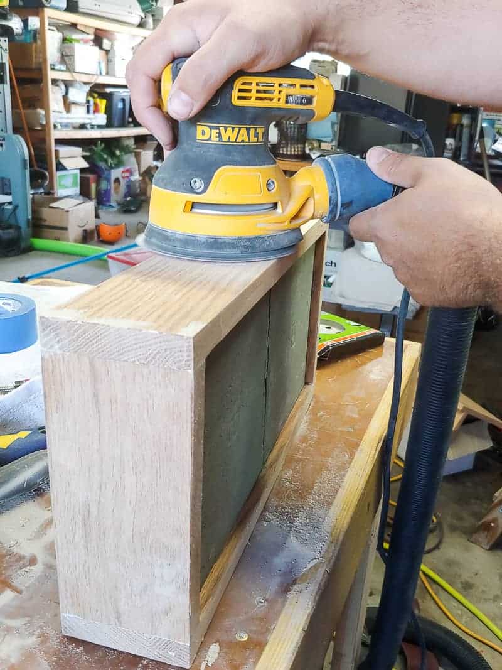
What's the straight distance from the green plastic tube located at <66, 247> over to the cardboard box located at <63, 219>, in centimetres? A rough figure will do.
Around 16 centimetres, point to point.
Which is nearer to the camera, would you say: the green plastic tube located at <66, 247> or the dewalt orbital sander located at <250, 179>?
the dewalt orbital sander
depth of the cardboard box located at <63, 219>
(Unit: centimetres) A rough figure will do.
Approximately 319 centimetres.
